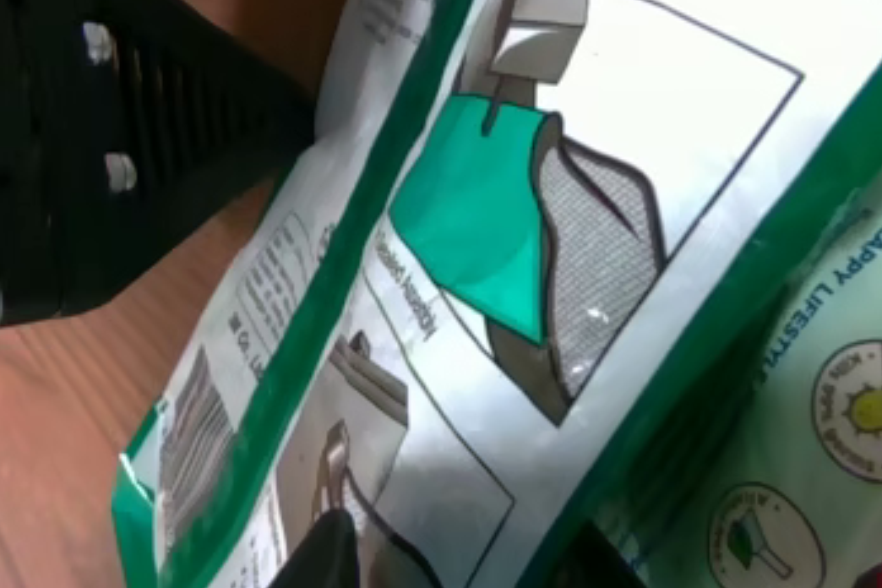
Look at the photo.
If the image were rotated by two quarter turns, would the barcode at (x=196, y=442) sit on the right or left?
Answer:
Right
If the camera wanted to lean toward the barcode, which way would it lean, left or right?
Answer:
Left
